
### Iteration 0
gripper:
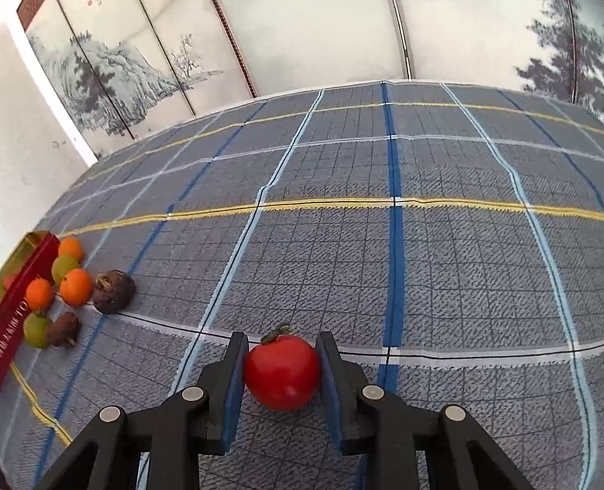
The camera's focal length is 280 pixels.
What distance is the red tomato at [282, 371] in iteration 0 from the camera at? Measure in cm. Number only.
9.6

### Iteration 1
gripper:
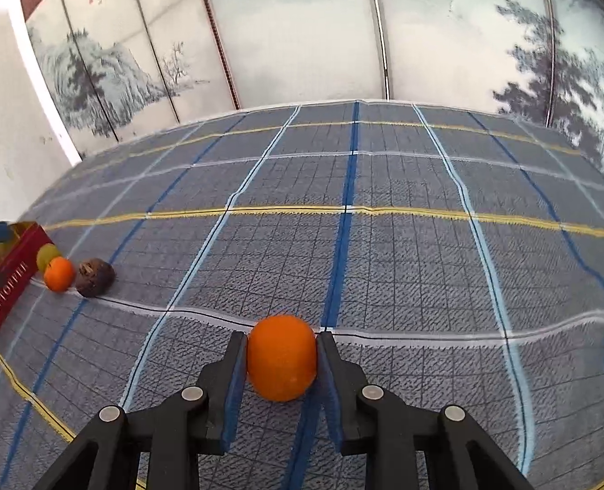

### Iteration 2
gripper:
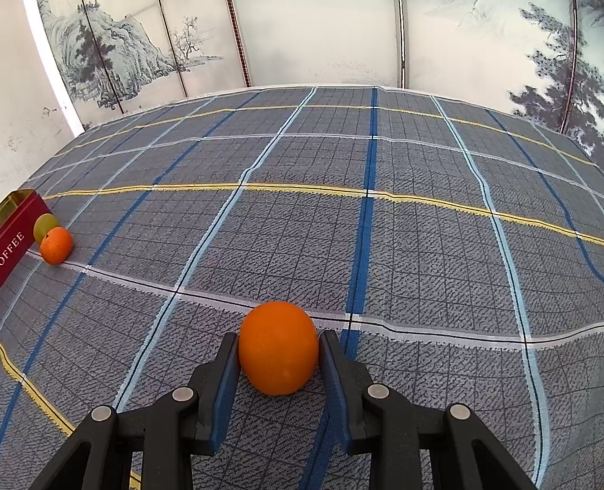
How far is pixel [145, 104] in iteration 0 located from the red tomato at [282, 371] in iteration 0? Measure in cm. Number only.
151.6
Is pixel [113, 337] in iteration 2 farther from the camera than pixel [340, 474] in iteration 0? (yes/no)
Yes
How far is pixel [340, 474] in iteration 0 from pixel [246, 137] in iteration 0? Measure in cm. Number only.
36.6
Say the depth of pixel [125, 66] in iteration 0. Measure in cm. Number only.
96.5
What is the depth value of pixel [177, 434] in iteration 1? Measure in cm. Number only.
5.4
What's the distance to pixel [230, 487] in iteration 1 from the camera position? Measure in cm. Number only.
8.7
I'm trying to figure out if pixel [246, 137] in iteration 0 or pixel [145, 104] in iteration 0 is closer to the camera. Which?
pixel [246, 137] in iteration 0
